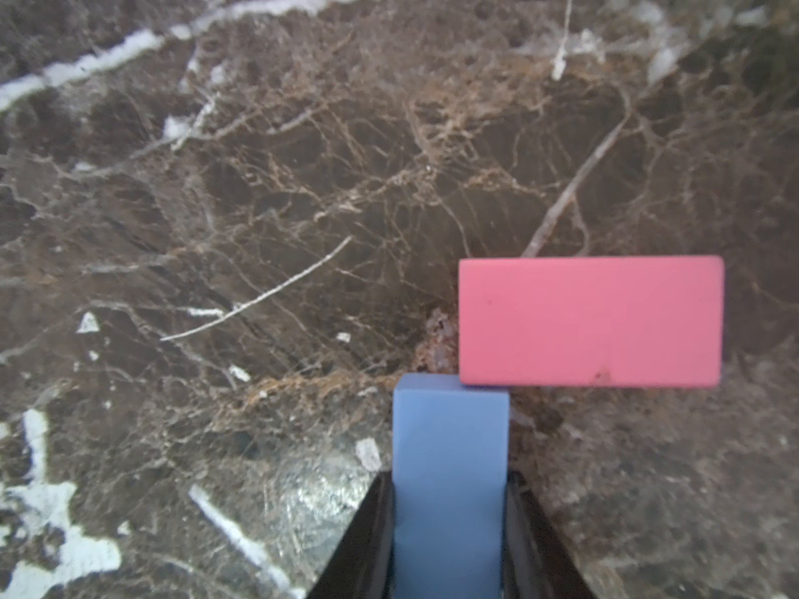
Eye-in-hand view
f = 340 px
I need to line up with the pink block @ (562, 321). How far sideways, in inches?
1.1 in right

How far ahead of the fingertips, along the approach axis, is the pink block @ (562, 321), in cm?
0.7 cm

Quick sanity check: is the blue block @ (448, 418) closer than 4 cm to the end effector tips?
yes

